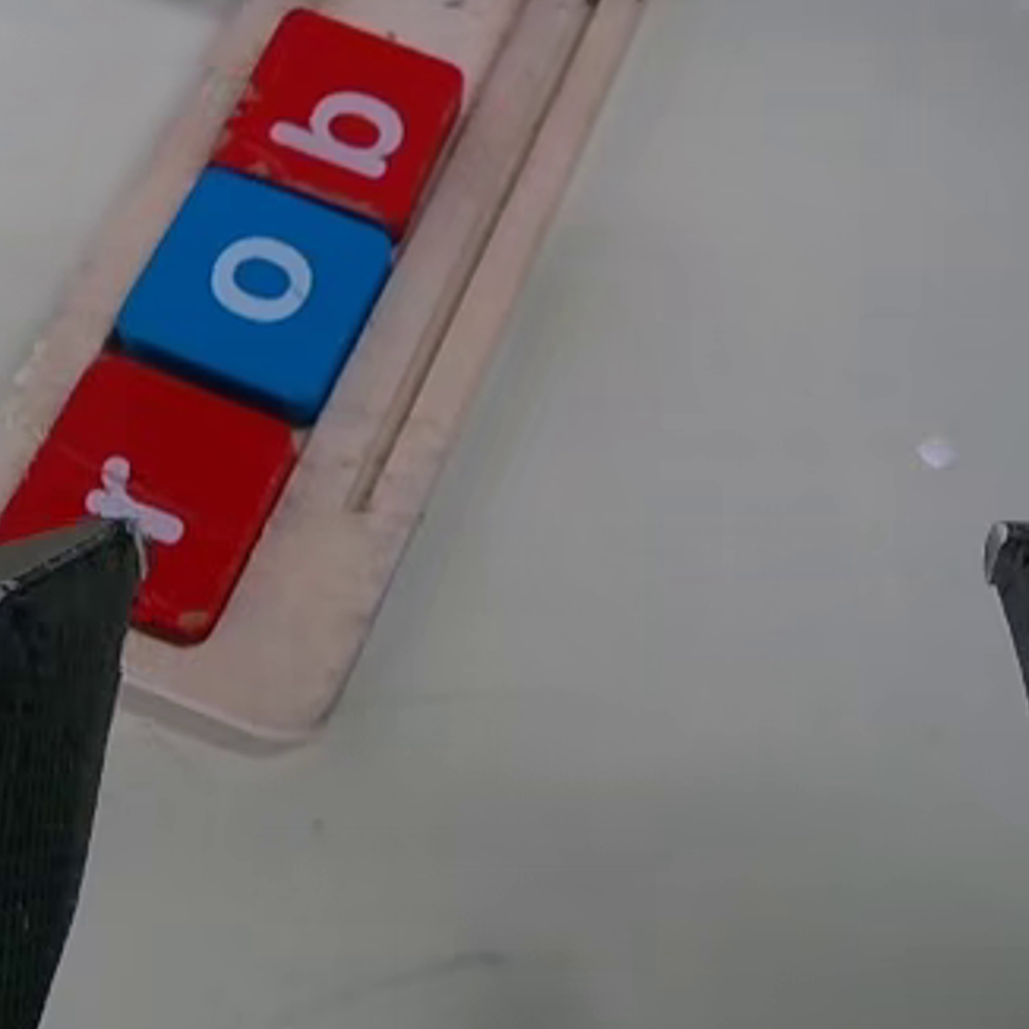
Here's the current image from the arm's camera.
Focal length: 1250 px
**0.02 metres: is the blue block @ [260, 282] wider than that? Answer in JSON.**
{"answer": true}

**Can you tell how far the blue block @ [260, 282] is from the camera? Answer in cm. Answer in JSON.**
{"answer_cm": 17.5}

